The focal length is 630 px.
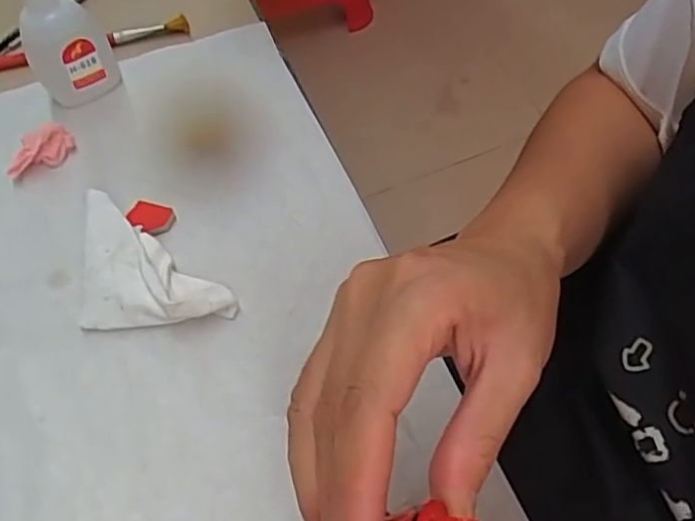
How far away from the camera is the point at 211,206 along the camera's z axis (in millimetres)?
339

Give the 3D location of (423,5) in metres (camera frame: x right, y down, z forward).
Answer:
(0.199, -0.669, 1.576)

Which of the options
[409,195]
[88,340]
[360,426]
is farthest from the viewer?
[409,195]

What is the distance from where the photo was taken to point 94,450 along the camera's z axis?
0.282 meters

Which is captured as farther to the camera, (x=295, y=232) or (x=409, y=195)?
(x=409, y=195)

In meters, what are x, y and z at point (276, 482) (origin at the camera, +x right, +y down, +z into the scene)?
(-0.029, 0.092, 0.274)

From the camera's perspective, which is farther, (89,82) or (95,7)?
(95,7)

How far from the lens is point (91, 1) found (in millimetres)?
444

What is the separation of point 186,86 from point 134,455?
0.722ft

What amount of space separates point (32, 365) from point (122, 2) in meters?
0.290

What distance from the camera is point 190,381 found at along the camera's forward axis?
0.296 metres

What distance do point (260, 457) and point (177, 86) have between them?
234mm

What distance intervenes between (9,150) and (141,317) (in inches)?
5.99

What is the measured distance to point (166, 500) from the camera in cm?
27.1

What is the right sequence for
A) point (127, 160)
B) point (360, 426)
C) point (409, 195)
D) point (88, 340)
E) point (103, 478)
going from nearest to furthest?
point (360, 426) < point (103, 478) < point (88, 340) < point (127, 160) < point (409, 195)

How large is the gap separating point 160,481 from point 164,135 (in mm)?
192

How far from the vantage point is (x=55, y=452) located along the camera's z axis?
281 millimetres

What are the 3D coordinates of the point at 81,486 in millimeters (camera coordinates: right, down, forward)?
(-110, 93, 275)

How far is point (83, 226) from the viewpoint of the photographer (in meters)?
0.328

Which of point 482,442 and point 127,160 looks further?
point 127,160

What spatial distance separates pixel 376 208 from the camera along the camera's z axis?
1195 mm

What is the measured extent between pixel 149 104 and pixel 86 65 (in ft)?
0.135

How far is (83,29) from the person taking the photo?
1.162 ft
